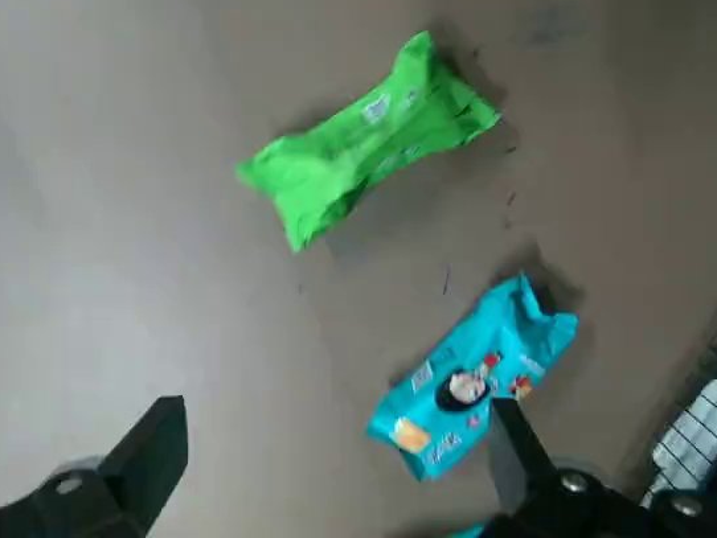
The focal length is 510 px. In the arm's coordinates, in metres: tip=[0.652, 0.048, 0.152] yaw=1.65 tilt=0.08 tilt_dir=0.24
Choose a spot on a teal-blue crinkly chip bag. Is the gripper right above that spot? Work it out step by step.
Teal-blue crinkly chip bag: pixel (502, 349)
Spot straight below the gripper: (352, 267)
Error right in the image ≈ 0.080 m
Error up in the image ≈ -0.037 m
Image right, in the arm's axes = (cos(yaw), sin(yaw)) = (cos(1.65), sin(1.65)) = (-0.079, 0.997)
Image up, in the arm's axes = (-sin(yaw), cos(yaw)) = (-0.997, -0.079)
Move = error right * image right + error up * image up = 0.080 * (-0.079, 0.997) + (-0.037) * (-0.997, -0.079) = (0.031, 0.083) m
Target = tip + move = (0.652, 0.048) + (0.031, 0.083) = (0.683, 0.131) m
Length of the move = sqrt(0.031^2 + 0.083^2) = 0.089 m
Lined up (within 0.02 m)? 0.089 >= 0.02, so no
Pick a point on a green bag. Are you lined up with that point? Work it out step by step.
Green bag: pixel (422, 111)
Spot straight below the gripper: (352, 267)
Error right in the image ≈ 0.036 m
Error up in the image ≈ 0.088 m
Image right, in the arm's axes = (cos(yaw), sin(yaw)) = (cos(1.65), sin(1.65)) = (-0.079, 0.997)
Image up, in the arm's axes = (-sin(yaw), cos(yaw)) = (-0.997, -0.079)
Move = error right * image right + error up * image up = 0.036 * (-0.079, 0.997) + 0.088 * (-0.997, -0.079) = (-0.091, 0.029) m
Target = tip + move = (0.652, 0.048) + (-0.091, 0.029) = (0.561, 0.077) m
Length of the move = sqrt((-0.091)^2 + 0.029^2) = 0.096 m
Lined up (within 0.02 m)? 0.096 >= 0.02, so no
